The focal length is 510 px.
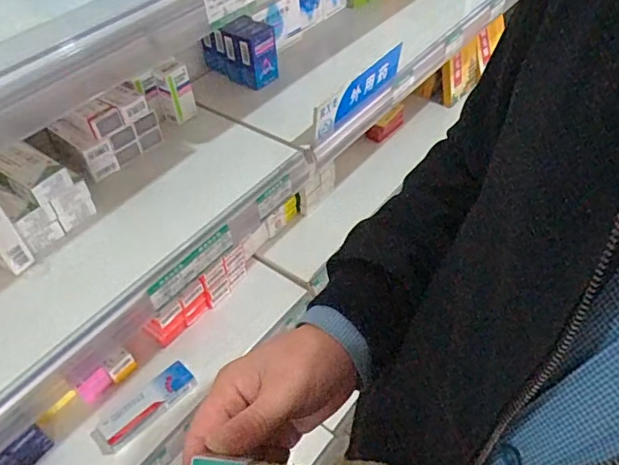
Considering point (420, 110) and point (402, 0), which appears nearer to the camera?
point (402, 0)

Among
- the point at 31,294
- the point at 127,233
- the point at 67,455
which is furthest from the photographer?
the point at 67,455

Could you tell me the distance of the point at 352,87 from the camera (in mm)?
674

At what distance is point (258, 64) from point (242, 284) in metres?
0.358

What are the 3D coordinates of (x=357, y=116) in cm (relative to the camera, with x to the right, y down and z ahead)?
(6.7, -16.2, 71.9)

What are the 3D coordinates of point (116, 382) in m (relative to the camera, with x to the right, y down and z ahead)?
(-0.284, 0.219, 0.753)

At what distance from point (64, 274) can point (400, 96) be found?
1.786 ft

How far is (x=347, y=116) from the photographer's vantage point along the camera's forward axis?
0.698m

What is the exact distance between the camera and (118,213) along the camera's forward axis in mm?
585

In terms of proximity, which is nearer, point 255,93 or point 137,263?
point 137,263

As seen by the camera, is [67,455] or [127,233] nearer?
[127,233]

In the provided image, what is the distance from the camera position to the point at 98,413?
28.46 inches

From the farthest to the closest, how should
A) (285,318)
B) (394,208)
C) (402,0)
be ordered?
1. (402,0)
2. (285,318)
3. (394,208)

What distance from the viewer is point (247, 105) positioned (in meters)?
0.749

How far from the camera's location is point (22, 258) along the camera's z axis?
20.72 inches

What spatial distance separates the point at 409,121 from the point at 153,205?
761 millimetres

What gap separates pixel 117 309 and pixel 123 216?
0.136 meters

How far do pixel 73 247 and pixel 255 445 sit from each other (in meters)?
0.364

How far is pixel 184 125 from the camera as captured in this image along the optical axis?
2.361 feet

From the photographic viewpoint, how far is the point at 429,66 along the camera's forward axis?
85.7 cm

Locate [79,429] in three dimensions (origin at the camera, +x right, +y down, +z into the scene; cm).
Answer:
(-31.8, 27.3, 71.0)

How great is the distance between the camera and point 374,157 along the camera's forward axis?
1.127m

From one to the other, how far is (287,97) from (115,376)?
0.480m
